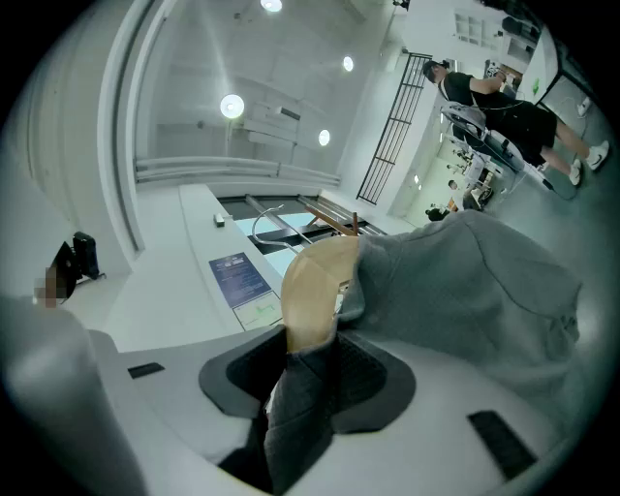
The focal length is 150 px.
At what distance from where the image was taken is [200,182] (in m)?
2.034

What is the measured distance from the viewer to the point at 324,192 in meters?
4.142

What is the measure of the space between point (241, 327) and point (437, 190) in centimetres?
518.5

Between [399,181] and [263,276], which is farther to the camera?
[399,181]

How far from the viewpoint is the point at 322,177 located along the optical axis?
13.068 feet

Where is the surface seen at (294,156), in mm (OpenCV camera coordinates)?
(-468, -2522, 3565)

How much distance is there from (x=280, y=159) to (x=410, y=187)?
380.7cm

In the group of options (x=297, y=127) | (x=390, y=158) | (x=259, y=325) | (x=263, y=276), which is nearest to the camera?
(x=259, y=325)

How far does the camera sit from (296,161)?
3.630m

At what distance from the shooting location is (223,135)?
7.071ft

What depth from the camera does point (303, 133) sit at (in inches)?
128.59

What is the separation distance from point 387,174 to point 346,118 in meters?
2.153

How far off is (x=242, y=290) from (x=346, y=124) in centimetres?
523.0

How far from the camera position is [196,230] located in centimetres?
113.0

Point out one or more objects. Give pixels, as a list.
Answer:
- grey garment [465, 292]

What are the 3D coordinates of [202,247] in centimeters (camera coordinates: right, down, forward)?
(-86.1, -1.6, 101.0)

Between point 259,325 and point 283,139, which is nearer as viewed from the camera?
point 259,325

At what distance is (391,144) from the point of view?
3465 millimetres
